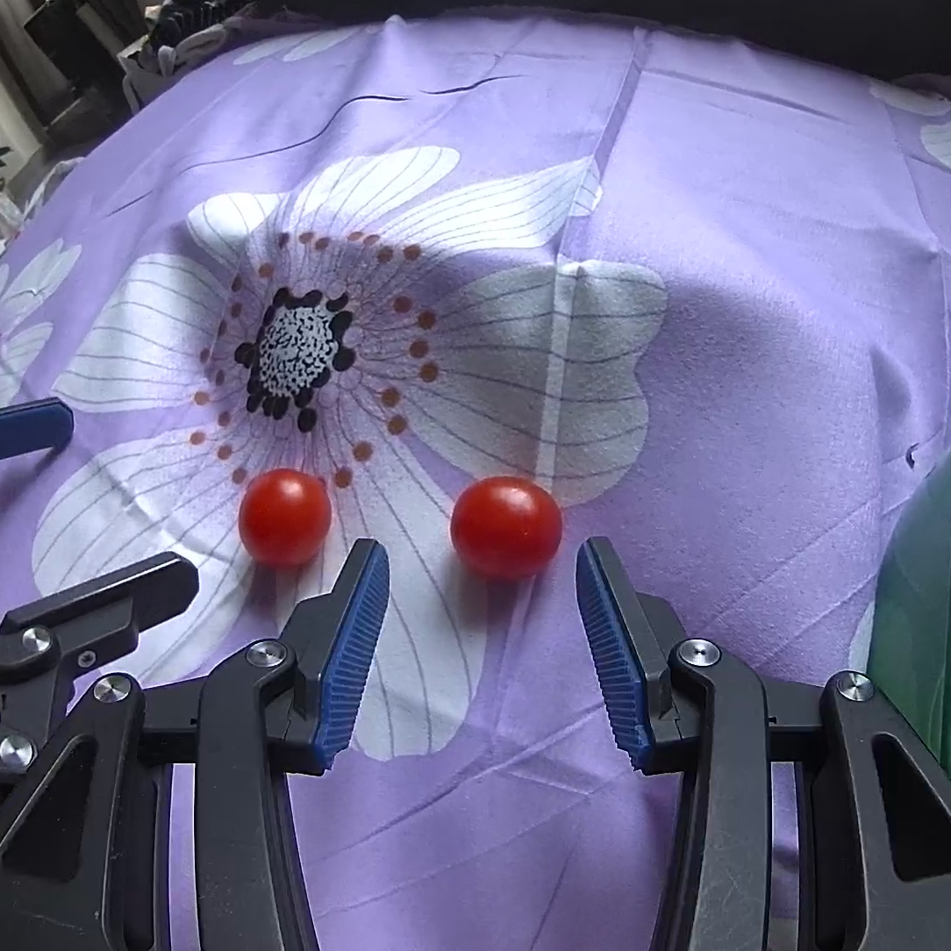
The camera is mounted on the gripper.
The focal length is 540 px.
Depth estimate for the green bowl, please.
around 0.071 metres
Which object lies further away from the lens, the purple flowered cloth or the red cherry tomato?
the purple flowered cloth
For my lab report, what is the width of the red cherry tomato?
around 0.029 metres
